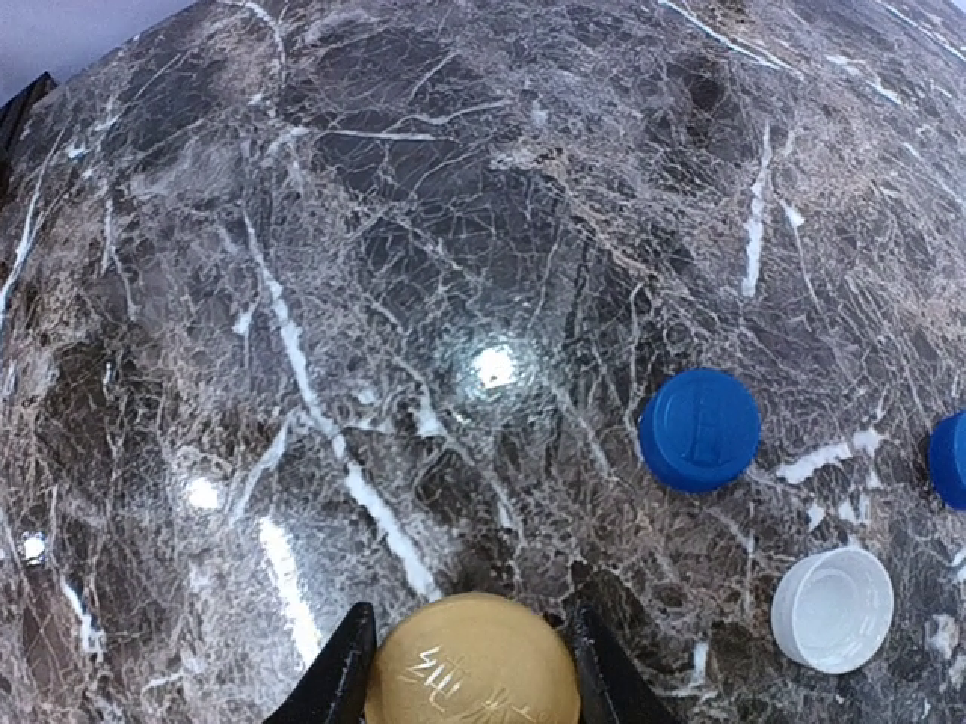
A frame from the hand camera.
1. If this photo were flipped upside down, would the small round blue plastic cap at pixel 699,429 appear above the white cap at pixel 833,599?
no
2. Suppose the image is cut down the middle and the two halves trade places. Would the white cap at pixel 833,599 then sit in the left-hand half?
yes
